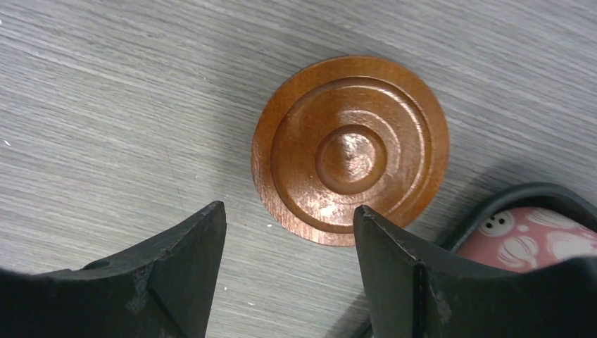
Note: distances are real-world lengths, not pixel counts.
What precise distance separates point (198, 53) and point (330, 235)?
126mm

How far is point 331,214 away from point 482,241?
0.288ft

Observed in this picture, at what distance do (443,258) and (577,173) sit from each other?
0.172 metres

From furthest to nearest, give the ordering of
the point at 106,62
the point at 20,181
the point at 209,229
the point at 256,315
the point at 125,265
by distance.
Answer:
1. the point at 256,315
2. the point at 20,181
3. the point at 106,62
4. the point at 209,229
5. the point at 125,265

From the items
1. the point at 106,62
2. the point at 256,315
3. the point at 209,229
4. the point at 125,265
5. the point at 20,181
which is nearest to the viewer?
the point at 125,265

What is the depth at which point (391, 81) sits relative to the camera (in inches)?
6.10

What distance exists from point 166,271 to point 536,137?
0.207m

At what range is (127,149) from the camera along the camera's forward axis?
17.2 cm

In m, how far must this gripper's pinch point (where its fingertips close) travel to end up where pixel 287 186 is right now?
0.030

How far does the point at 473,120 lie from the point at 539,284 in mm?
156

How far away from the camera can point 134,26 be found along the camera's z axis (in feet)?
0.493

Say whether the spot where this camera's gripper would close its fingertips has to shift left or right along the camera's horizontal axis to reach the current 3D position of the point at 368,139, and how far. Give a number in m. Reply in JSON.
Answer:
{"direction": "right", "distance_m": 0.044}

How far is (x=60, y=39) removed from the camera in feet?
0.495

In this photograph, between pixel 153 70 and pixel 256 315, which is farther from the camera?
pixel 256 315

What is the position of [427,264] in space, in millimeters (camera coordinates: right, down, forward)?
(33, 23, 76)

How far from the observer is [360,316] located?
0.221m

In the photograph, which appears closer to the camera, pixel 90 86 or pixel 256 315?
pixel 90 86

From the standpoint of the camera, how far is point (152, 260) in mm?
79

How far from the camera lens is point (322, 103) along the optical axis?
16.0cm

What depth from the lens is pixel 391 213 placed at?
18.1 cm

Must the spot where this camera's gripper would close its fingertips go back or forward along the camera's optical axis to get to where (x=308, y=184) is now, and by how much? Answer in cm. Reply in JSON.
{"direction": "forward", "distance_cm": 2.7}

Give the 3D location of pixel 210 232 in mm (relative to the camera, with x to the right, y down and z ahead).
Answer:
(-34, 24, 122)

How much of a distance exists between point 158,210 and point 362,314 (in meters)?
0.158

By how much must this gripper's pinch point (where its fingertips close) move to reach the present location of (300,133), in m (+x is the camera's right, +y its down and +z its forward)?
(0.006, -0.039, 0.017)

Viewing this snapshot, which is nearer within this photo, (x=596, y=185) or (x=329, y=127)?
(x=329, y=127)

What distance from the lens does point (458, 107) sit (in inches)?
6.70

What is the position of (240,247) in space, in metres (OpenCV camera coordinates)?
(-0.035, 0.048, 0.197)
